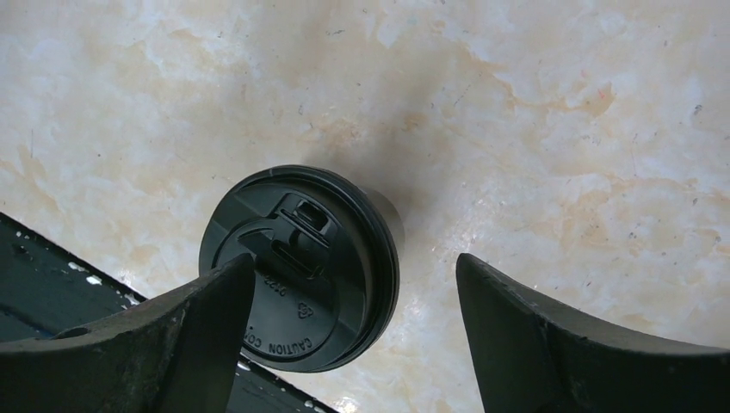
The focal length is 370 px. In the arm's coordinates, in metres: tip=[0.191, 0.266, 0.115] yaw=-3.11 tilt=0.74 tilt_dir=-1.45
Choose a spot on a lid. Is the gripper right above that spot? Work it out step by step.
Lid: pixel (295, 217)
Spot straight below the gripper: (355, 260)
Offset right in the image ≈ -0.023 m
Offset up in the image ≈ 0.017 m
Image right, in the arm's axes = (cos(yaw), sin(yaw)) = (cos(-3.11), sin(-3.11)) = (-1.000, -0.032)
Image up, in the arm's axes = (-sin(yaw), cos(yaw)) = (0.032, -1.000)
Move = offset right * image right + offset up * image up = -0.023 * (-1.000, -0.032) + 0.017 * (0.032, -1.000) = (0.024, -0.016) m
Goal = tip + move = (0.191, 0.266) + (0.024, -0.016) = (0.215, 0.250) m
Distance to move = sqrt(0.024^2 + (-0.016)^2) = 0.029 m
Lined up (within 0.02 m)? 0.029 >= 0.02, so no
